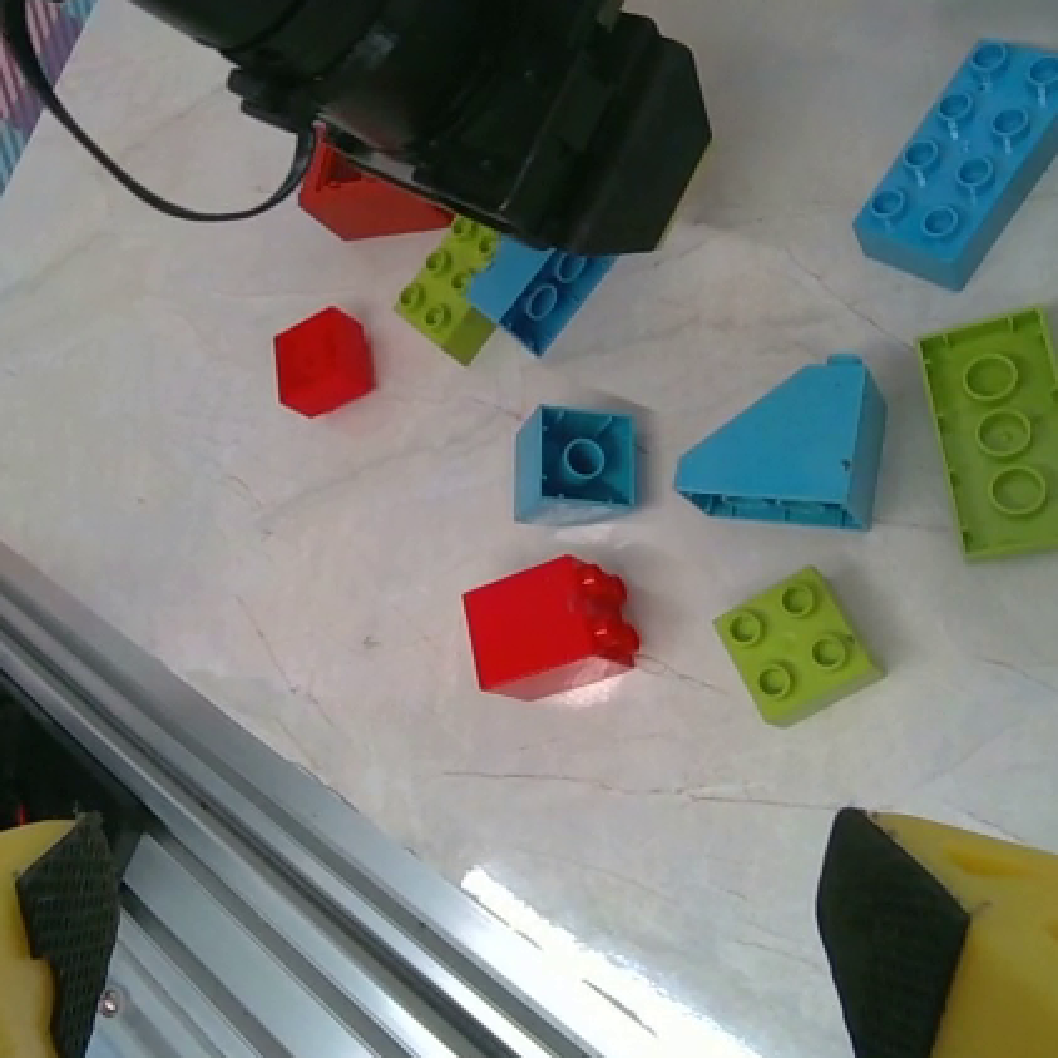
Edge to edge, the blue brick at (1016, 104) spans 3.6 centimetres.
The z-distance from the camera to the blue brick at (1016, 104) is 26.8 centimetres.
